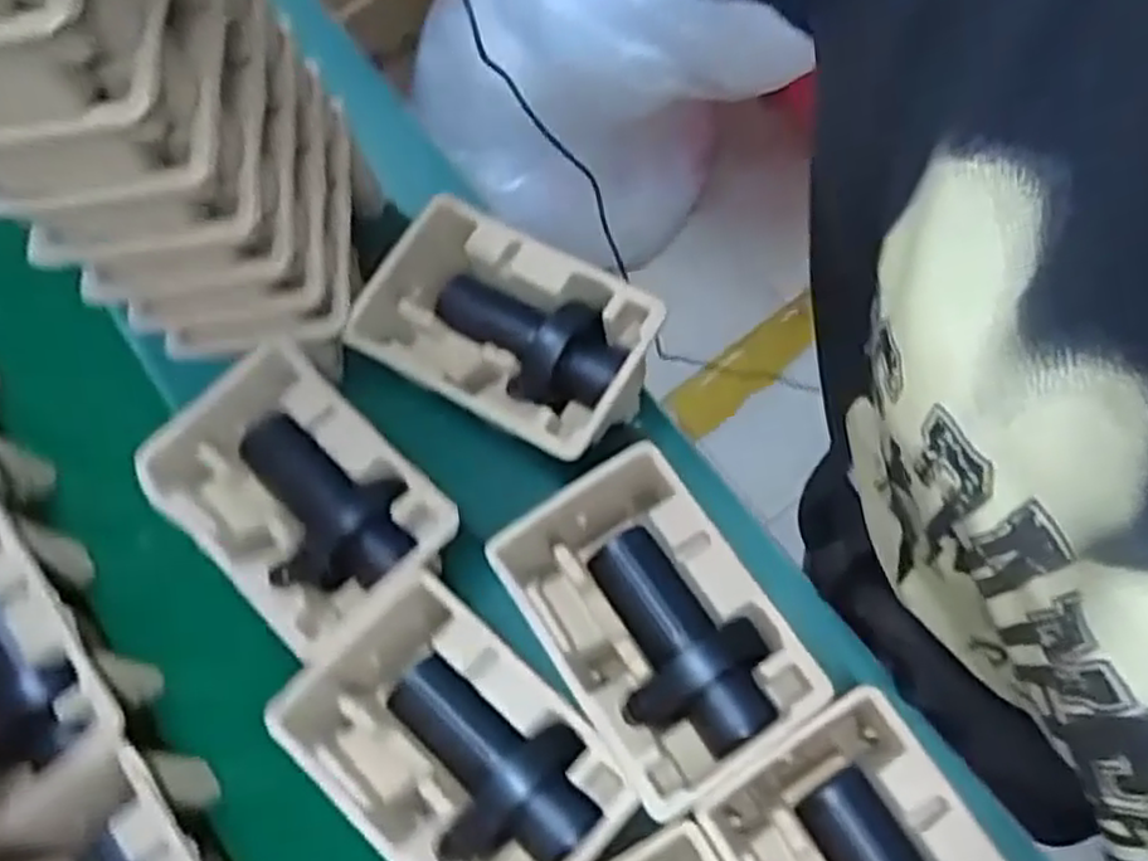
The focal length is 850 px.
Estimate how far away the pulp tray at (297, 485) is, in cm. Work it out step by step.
Endpoints: (200, 398), (383, 589)
Physical size: about 20.2 cm
Size in the image = sqrt((383 - 200)^2 + (589 - 398)^2) = 265 px
Distance from the camera = focal length * physical size / size in the image = 850 * 20.2 / 265 = 64.8 cm
